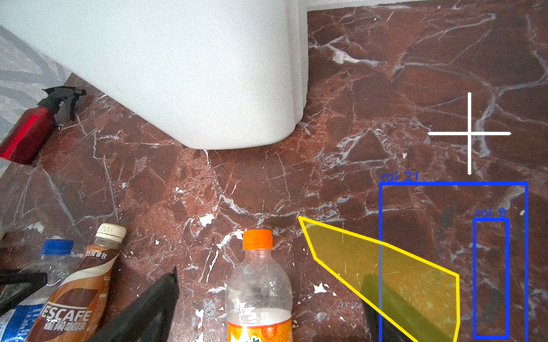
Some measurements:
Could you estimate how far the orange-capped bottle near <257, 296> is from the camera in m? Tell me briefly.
Close to 0.159m.
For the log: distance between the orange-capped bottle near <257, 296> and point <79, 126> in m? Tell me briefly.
Roughly 0.507m in a straight line.
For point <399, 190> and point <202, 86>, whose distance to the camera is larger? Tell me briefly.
Point <399, 190>, by depth.
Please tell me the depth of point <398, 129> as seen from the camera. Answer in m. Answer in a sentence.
The depth is 0.229m.
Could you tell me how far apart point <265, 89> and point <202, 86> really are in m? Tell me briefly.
Just about 0.051m.
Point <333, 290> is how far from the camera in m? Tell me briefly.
Roughly 0.194m from the viewpoint.
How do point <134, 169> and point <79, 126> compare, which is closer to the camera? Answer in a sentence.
Point <134, 169> is in front.
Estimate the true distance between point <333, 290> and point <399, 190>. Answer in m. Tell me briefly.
Approximately 0.120m.
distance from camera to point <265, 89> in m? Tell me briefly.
0.164m or so.
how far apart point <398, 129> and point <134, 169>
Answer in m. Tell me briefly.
Around 0.395m, point to point.
